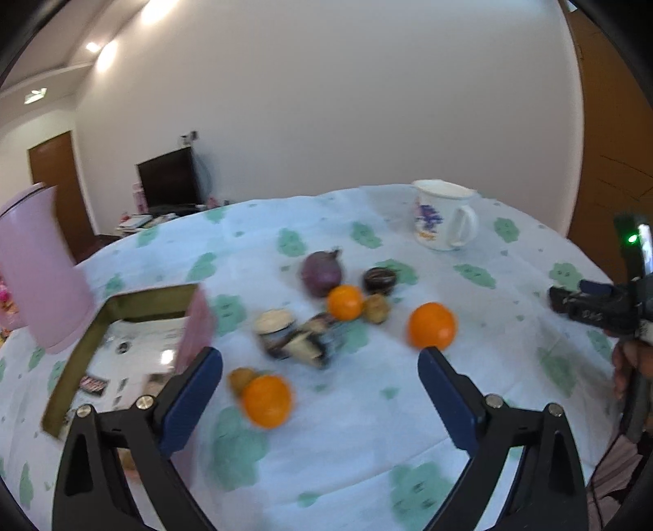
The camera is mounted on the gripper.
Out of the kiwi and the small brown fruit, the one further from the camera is the kiwi.
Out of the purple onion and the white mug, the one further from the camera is the white mug.
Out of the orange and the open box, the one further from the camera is the open box.
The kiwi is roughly 27 millimeters across.
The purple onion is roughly 48 millimeters across.
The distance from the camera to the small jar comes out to 200 millimeters.
